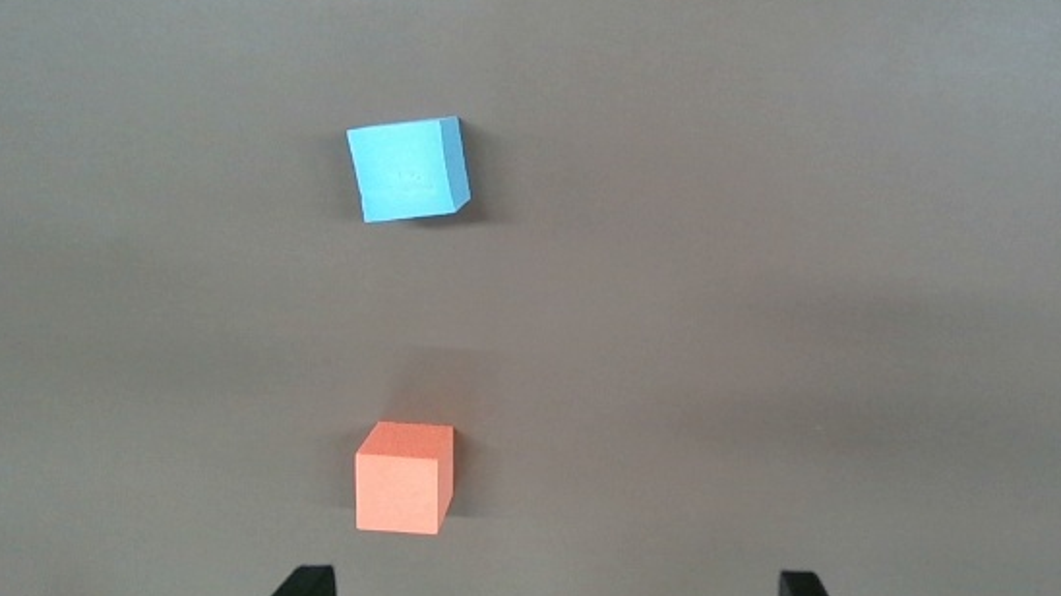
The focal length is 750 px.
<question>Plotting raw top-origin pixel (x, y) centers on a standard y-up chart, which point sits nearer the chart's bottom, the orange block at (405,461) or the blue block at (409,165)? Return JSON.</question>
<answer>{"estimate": "the blue block"}</answer>
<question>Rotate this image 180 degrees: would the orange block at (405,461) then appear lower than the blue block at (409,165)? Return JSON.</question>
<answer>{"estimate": "no"}</answer>
